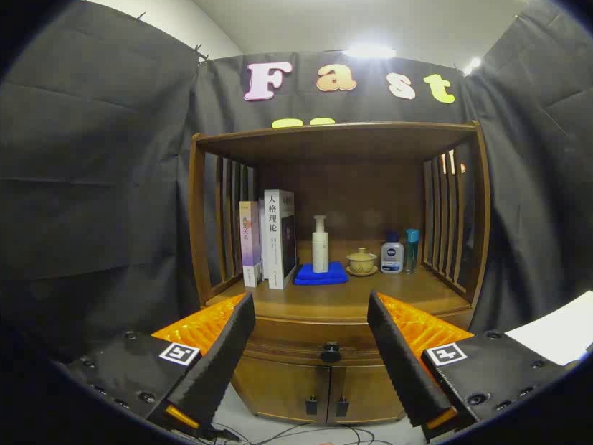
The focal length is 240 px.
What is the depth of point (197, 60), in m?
1.164
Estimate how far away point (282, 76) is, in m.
1.294
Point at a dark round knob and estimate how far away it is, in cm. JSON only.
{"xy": [331, 356], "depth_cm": 30.8}
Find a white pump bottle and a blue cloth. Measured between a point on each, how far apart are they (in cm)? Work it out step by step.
White pump bottle: at (319, 237), depth ≈ 62.7 cm
Blue cloth: at (335, 277), depth ≈ 56.1 cm
Offset in the image plane ≈ 11.3 cm
Depth offset = 62.7 − 56.1 = 6.6 cm
Total distance = √(offset in the image plane² + depth offset²) = √(11.3² + 6.6²) = 13.1 cm
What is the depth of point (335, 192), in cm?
72.6
